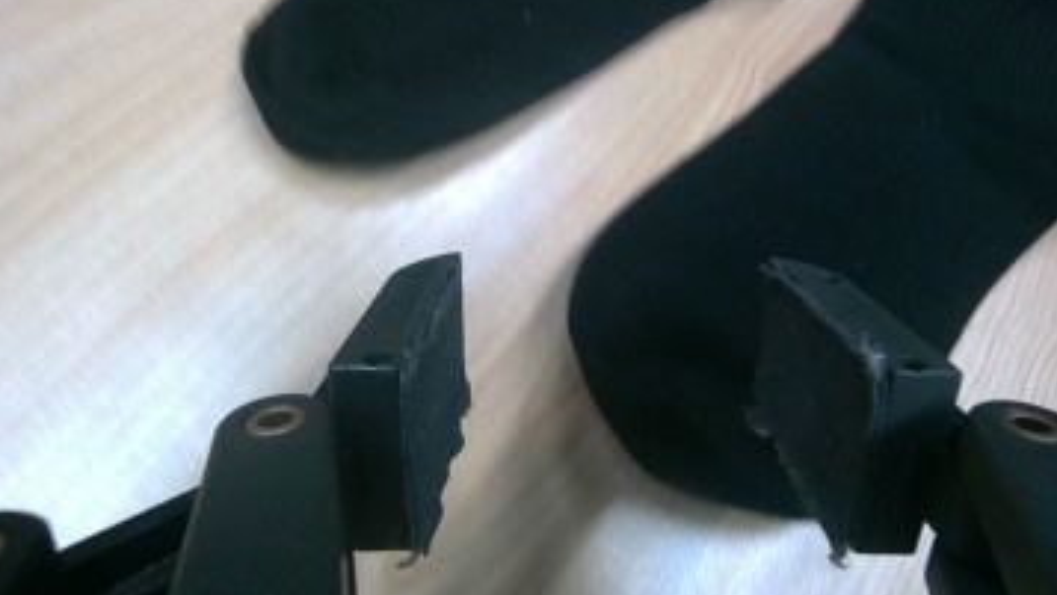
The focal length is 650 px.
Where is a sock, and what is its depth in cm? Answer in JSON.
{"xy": [907, 161], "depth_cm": 18.2}
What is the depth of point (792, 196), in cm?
17.0
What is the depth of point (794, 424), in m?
0.092
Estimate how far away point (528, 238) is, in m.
0.155
